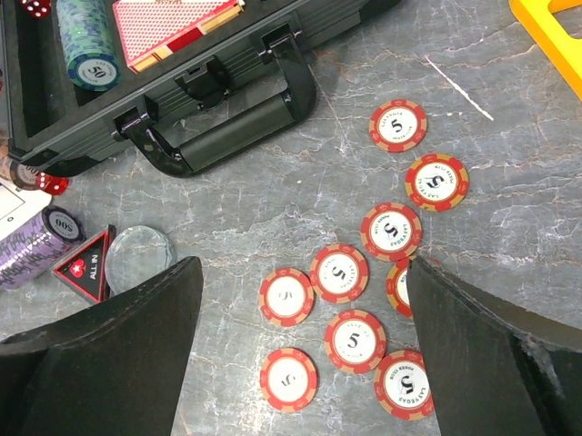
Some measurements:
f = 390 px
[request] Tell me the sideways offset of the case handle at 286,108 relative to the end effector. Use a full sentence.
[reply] Compared with the fingertips, the case handle at 286,108 sits off to the side by 1.4 centimeters left.
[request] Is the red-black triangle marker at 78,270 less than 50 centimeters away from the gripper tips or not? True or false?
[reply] True.
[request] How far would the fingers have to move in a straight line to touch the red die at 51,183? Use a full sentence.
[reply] The distance separating the red die at 51,183 from the fingertips is 30.2 centimeters.
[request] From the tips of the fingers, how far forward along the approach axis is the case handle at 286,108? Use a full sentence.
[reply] The remaining forward travel before the fingers are even with the case handle at 286,108 is 15.9 centimeters.
